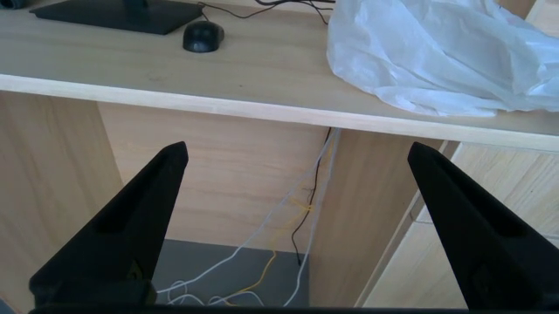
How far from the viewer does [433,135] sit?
0.299 meters

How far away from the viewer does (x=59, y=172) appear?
71.8cm

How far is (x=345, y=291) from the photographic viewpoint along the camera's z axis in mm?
614

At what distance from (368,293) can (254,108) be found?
390 mm

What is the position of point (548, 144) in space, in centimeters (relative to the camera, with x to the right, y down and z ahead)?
(28.8, -1.9, 29.8)

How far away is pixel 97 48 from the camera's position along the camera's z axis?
1.211 feet

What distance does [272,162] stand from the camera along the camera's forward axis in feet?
2.948

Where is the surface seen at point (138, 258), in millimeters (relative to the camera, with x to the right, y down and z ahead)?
(-40, 28, 83)

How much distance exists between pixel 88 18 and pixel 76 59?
0.161 metres

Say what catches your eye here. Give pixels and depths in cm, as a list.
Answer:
- counter (218,78): 32.5 cm

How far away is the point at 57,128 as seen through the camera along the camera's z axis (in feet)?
2.262

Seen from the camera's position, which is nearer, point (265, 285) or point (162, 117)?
point (162, 117)

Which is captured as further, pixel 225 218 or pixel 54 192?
pixel 225 218

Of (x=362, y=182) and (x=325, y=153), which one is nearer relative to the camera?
(x=362, y=182)

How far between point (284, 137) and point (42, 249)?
26.99 inches

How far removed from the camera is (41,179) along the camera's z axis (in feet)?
2.182

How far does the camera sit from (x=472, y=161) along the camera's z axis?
32.1cm

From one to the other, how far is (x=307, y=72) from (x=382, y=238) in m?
0.288
